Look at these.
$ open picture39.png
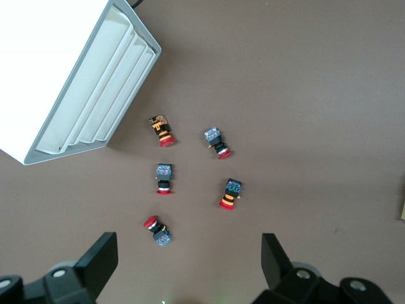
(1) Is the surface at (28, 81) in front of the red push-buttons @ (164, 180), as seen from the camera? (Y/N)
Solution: Y
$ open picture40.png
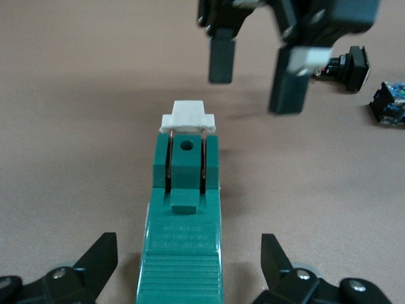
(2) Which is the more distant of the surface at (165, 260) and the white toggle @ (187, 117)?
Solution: the white toggle @ (187, 117)
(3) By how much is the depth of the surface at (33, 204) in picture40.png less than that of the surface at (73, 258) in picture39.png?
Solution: 51.1 centimetres
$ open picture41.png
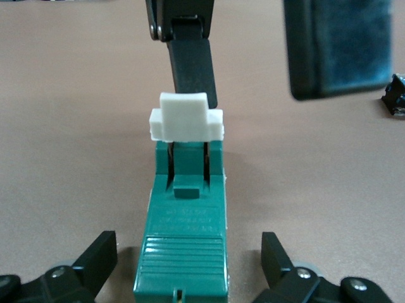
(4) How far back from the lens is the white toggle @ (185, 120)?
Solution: approx. 13.0 centimetres
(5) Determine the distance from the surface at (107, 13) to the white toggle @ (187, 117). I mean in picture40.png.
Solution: approx. 33.2 centimetres
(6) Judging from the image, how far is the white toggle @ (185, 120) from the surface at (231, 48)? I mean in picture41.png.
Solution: approx. 27.5 centimetres
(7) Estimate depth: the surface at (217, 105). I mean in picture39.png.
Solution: approx. 61.4 centimetres
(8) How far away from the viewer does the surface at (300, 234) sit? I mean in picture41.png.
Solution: approx. 15.5 centimetres
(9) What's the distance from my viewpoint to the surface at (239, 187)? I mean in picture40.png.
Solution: approx. 19.3 centimetres
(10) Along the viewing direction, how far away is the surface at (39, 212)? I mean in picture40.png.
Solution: approx. 17.0 centimetres
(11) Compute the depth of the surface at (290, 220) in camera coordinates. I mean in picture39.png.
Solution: approx. 64.8 centimetres
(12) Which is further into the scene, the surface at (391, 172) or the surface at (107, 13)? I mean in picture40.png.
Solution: the surface at (107, 13)
